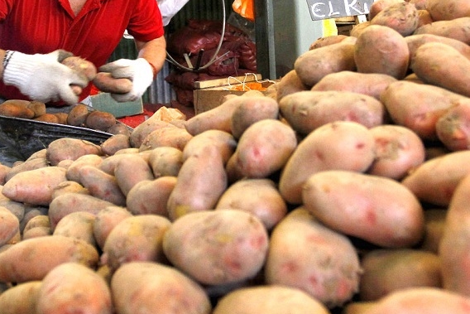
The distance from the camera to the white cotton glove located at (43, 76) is 1.340 m.
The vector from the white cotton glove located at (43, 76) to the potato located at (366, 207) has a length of 0.672 m.
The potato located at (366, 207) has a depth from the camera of 0.848 m.
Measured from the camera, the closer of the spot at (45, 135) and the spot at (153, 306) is the spot at (153, 306).
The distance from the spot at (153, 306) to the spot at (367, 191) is 0.263 m.
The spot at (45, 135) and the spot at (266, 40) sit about 0.588 m from each other.
